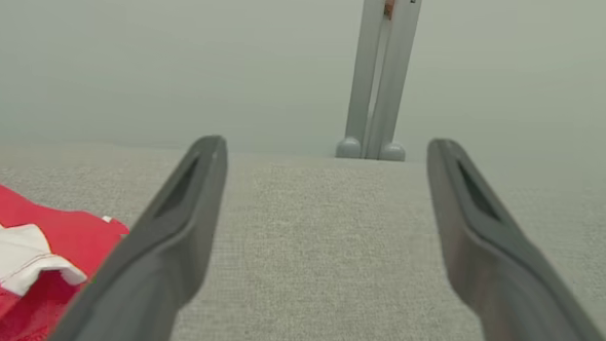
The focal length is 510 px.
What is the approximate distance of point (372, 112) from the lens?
0.791 meters

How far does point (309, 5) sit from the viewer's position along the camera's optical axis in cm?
70.1

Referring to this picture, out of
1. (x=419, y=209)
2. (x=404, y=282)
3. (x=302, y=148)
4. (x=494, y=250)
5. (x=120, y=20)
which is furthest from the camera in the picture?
(x=302, y=148)

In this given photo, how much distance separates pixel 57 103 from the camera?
740 mm

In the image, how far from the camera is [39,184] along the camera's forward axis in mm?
392

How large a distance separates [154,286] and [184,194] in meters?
0.023

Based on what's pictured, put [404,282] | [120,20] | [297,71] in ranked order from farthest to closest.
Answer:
1. [297,71]
2. [120,20]
3. [404,282]

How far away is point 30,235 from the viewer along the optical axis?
0.916ft

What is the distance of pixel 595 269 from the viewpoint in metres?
0.355

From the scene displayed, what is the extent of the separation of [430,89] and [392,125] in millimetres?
82

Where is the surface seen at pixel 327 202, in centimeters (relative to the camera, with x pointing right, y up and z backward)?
(1.9, -2.5, -40.1)

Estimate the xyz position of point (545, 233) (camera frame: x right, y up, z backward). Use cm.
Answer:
(18.7, -4.8, -38.9)

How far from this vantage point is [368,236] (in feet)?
1.191

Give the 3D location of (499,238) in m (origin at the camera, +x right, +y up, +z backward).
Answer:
(0.031, -0.011, -0.079)

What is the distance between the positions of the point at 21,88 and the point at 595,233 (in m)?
0.741

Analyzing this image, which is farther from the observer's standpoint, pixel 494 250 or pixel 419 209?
pixel 419 209

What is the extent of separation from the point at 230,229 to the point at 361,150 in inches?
19.58

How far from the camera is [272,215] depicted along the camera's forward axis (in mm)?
376

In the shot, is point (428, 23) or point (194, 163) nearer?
point (194, 163)

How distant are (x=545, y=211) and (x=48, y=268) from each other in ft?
1.226

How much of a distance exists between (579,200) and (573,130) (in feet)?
1.423

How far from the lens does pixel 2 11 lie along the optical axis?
0.668 meters

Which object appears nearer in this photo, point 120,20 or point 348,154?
point 120,20
